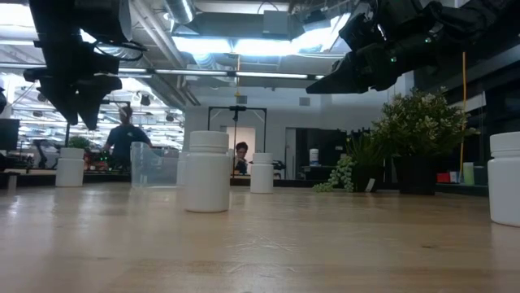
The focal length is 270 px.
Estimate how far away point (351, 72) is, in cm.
40.6
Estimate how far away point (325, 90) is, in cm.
43.6
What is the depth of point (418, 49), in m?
0.410
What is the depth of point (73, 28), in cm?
41.1
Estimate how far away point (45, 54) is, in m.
0.410
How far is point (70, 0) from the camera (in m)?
0.393
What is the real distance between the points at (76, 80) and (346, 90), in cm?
41.7
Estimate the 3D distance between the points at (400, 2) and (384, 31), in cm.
4.5
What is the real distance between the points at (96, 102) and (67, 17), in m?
0.132
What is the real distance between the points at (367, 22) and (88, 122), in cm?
48.2
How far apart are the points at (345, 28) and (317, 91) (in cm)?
11.1
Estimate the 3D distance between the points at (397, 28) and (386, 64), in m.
0.133
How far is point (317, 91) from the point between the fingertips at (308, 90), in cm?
1.6
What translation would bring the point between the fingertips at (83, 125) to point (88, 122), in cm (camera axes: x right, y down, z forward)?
2.6, -0.4, -2.6
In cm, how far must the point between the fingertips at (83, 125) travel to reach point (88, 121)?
3.8
